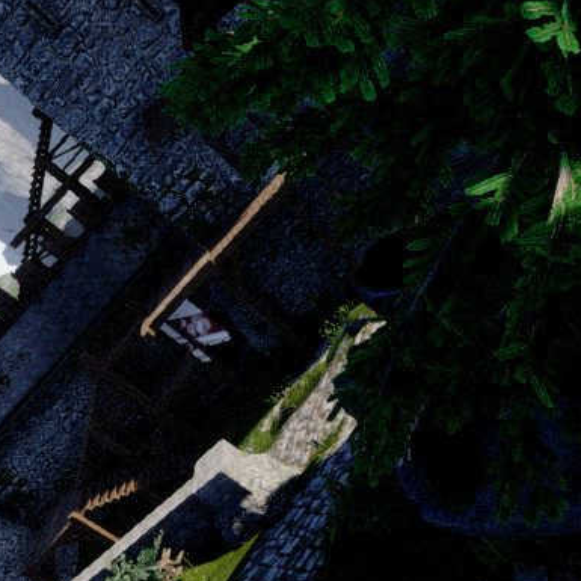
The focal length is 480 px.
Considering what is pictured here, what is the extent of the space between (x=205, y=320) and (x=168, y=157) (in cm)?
710

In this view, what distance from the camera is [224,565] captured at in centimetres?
1078

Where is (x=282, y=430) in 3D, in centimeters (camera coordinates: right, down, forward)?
(-30, 442, 1568)

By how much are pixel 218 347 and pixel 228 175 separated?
950 centimetres

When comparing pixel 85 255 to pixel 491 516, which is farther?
pixel 85 255

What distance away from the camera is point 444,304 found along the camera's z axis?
2.21 metres

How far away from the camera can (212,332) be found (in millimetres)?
20002

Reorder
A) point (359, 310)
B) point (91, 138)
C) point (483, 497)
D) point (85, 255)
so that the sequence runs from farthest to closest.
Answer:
1. point (85, 255)
2. point (91, 138)
3. point (359, 310)
4. point (483, 497)

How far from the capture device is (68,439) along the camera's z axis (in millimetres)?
24633

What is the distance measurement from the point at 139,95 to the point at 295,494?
1605 centimetres

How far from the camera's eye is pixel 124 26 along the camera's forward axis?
18106mm

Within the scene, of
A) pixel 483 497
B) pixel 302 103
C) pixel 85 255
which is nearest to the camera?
pixel 483 497

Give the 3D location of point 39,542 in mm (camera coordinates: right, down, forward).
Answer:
(-11191, 11130, 21414)

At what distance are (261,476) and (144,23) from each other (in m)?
17.2

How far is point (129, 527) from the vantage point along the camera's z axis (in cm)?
2307

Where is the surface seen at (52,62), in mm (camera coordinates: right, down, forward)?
(-9451, -9027, 17961)

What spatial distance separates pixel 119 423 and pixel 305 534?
60.9 ft

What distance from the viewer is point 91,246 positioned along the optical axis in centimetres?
2216

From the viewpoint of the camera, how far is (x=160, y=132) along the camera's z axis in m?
19.0

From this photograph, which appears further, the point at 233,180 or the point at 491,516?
the point at 233,180

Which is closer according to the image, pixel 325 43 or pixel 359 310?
pixel 325 43

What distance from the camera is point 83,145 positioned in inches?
762

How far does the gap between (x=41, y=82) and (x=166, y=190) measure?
642cm
